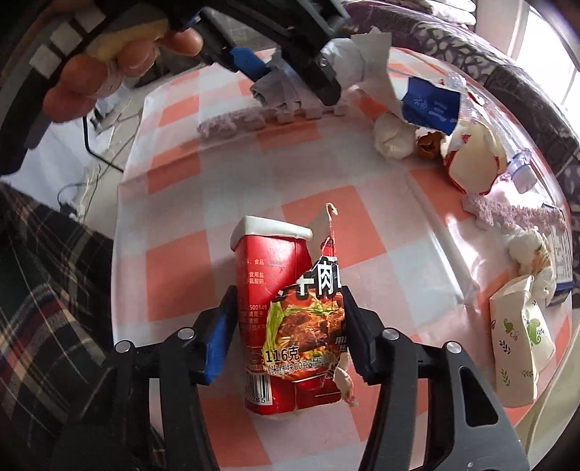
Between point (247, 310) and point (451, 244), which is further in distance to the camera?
point (451, 244)

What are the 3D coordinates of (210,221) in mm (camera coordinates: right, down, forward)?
(-65, -12, 175)

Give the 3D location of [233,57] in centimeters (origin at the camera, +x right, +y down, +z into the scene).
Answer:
(-4.2, -13.3, 12.2)

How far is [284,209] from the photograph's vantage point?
6.80 inches

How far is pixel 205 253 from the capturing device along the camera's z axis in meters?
0.16

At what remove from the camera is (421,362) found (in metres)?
0.07

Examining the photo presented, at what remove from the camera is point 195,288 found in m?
0.15

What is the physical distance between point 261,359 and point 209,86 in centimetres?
36.4

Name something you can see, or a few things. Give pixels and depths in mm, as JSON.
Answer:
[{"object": "red instant-noodle carton", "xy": [282, 319], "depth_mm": 89}]

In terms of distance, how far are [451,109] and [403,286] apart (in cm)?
13.9

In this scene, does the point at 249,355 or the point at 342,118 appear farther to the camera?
the point at 342,118

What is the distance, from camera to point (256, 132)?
0.21 metres

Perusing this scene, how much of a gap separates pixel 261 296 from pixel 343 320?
0.04 metres

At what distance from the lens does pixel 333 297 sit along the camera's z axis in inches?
3.81

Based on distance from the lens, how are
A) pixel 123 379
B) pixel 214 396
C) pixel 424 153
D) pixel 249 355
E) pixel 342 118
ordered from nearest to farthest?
1. pixel 123 379
2. pixel 249 355
3. pixel 214 396
4. pixel 424 153
5. pixel 342 118

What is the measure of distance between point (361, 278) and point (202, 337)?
10.8cm

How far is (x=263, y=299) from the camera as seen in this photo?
9.6 centimetres

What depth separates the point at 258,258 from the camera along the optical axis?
0.327 feet
